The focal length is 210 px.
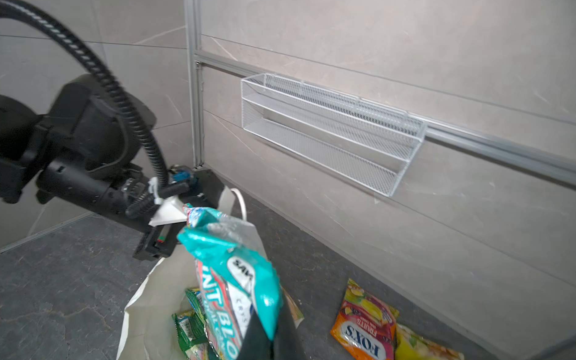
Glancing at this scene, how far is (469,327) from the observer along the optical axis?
1.843 feet

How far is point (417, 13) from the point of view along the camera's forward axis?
41.0cm

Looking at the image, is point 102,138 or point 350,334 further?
point 350,334

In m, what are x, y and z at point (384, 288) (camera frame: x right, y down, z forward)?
(0.274, 0.291, 0.611)

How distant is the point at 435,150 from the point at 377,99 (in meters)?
0.165

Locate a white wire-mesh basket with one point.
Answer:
[326,136]

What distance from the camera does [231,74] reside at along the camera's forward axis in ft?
2.317

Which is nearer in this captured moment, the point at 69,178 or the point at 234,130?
the point at 69,178

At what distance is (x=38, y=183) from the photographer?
17.6 centimetres

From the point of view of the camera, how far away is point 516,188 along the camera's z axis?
1.409 feet

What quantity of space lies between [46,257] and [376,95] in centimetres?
87.6

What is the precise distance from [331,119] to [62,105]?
0.471 m

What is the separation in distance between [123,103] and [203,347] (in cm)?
37.2

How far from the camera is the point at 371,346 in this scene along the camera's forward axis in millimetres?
463

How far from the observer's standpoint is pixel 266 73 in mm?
605

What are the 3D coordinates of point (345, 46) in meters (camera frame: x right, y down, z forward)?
(0.132, -0.293, 0.493)

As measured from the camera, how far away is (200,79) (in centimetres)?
79.1

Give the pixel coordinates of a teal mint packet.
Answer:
(226, 269)

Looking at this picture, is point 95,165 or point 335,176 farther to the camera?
point 335,176
